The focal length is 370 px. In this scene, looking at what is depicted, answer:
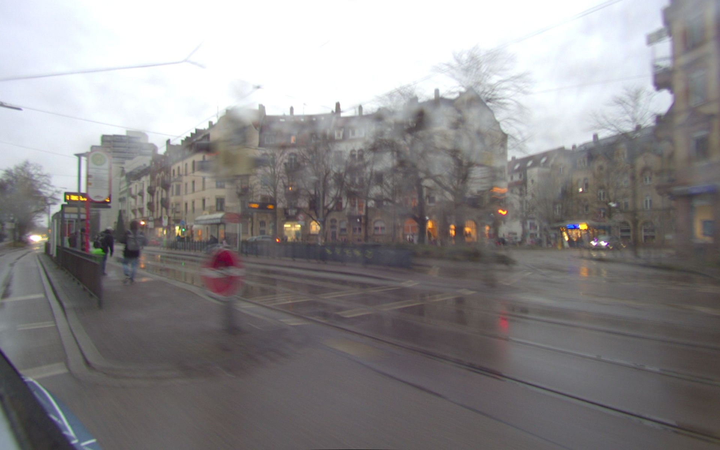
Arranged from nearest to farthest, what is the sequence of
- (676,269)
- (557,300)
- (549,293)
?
1. (557,300)
2. (549,293)
3. (676,269)

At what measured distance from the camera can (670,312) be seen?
733cm

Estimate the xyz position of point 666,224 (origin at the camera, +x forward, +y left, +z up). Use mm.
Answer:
(52335, -43640, -57)

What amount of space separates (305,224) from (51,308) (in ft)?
74.4

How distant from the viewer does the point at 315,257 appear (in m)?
18.5

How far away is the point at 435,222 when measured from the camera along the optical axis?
48.7 metres

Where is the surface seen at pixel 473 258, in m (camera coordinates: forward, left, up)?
(21.29, -6.79, -1.95)

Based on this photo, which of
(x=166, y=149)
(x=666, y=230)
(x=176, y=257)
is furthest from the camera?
(x=166, y=149)

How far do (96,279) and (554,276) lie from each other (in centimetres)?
1525

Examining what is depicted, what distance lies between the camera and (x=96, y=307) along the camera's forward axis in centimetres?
781

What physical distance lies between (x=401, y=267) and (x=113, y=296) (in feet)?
29.6

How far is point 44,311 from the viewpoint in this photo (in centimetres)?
812

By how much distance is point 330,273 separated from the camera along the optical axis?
14.7 meters

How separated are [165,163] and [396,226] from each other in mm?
52447

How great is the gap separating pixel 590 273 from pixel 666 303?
18390 millimetres

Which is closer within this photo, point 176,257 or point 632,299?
point 632,299

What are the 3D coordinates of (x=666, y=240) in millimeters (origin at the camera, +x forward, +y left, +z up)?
(52259, -43557, -2332)

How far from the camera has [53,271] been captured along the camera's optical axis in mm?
17192

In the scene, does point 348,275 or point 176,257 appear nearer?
point 348,275

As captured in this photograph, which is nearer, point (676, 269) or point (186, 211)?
point (676, 269)

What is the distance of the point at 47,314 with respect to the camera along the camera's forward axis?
307 inches

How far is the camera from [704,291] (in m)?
22.6

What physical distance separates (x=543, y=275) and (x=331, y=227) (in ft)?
142
